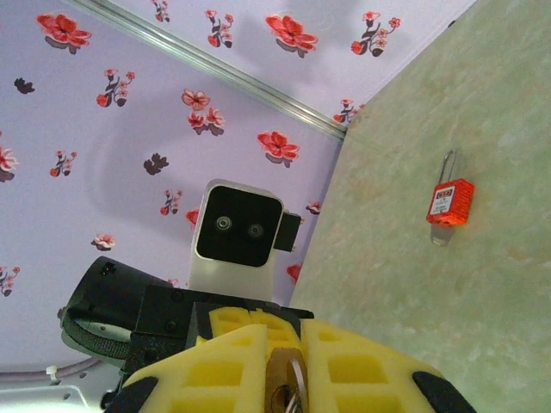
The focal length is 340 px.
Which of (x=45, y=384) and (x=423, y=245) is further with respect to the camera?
(x=423, y=245)

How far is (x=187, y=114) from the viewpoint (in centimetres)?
83.9

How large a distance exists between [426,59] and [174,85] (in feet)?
1.916

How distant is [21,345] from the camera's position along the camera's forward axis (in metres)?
0.648

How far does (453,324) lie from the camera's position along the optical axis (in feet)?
0.997

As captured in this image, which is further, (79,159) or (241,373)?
(79,159)

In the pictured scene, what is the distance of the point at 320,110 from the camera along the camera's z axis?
90.6 centimetres

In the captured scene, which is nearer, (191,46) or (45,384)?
(45,384)

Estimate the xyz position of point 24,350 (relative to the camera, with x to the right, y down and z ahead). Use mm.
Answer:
(-498, 282, 652)

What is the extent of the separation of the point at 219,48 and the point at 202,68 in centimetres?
7.2

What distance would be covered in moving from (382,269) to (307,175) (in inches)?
19.23

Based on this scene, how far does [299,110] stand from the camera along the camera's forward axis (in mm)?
912

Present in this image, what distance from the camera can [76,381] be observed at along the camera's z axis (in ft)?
0.905

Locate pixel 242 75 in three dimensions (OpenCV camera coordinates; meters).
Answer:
(-0.093, -0.345, 0.875)

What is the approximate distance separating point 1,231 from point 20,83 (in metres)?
0.336

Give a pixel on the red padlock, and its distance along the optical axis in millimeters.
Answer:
[450,201], 347 millimeters

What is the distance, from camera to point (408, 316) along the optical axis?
0.364 meters

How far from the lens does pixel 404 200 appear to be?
18.53 inches
